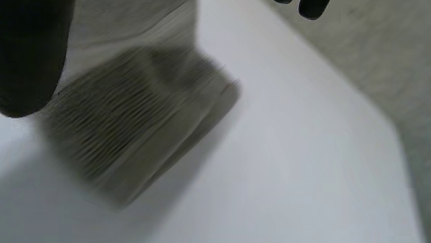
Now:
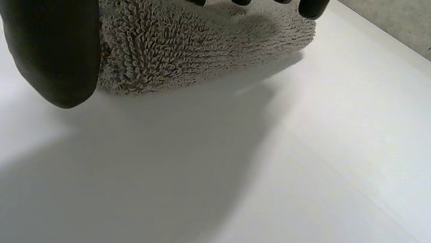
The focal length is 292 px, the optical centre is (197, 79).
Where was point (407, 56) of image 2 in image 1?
[289, 43]
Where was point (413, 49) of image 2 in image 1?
[303, 36]
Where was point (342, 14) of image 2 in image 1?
out of view
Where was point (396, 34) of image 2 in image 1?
[290, 21]
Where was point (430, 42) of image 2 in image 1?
[315, 31]
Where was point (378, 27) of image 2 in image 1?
[276, 13]
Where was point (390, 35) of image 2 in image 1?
[286, 21]
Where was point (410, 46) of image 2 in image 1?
[300, 33]
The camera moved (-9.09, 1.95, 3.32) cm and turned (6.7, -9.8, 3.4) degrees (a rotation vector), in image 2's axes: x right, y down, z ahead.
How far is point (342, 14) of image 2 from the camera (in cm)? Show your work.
In image 1: out of view, so can't triangulate
Depth ≈ 53.6 cm
